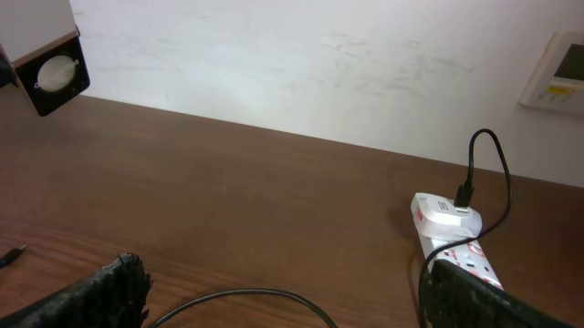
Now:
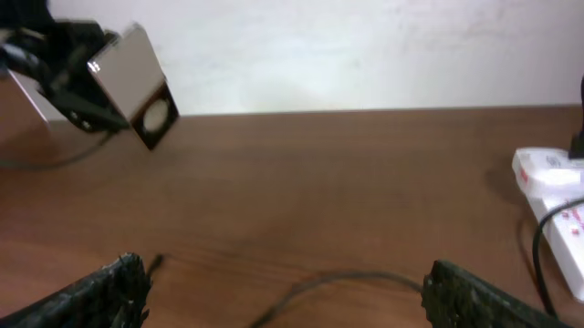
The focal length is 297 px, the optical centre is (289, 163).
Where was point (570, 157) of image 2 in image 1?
[455, 205]
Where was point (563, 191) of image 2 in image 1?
[447, 233]
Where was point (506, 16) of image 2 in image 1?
[421, 80]
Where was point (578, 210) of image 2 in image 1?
[455, 250]
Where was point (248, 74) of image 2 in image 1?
[180, 70]
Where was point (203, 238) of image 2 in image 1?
[84, 235]
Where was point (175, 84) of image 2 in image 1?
[92, 59]
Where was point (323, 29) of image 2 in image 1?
[267, 46]
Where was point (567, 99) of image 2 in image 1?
[454, 160]
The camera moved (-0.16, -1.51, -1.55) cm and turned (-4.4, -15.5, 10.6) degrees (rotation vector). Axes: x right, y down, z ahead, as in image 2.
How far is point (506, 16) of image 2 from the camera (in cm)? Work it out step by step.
Match in image 1: (421, 80)
Lens distortion: small
With the camera's turn undone = (421, 80) rotated by (4.4, 15.5, -10.6) degrees = (514, 1)
Shift in y = 1 - 16 = -15 px
Pixels from centre = 1 - 163 = -162 px
Depth = (focal length × move down - pixels from centre × move ahead) / shift = (297 × (-1.51) - (-162) × (-1.55)) / (-15) = (-448.47 - 251.1) / (-15) = -699.57 / (-15) = 46.6 cm
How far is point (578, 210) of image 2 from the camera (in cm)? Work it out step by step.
Match in image 1: (455, 250)
Lens distortion: small
With the camera's turn undone = (455, 250) rotated by (4.4, 15.5, -10.6) degrees = (593, 196)
Shift in x = 593 - 578 = 15 px
Pixels from centre = 593 - 289 = 304 px
Depth = (focal length × move right - pixels from centre × move ahead) / shift = (297 × (-0.16) - 304 × (-1.55)) / 15 = (-47.52 - (-471.2)) / 15 = 423.68 / 15 = 28.2 cm
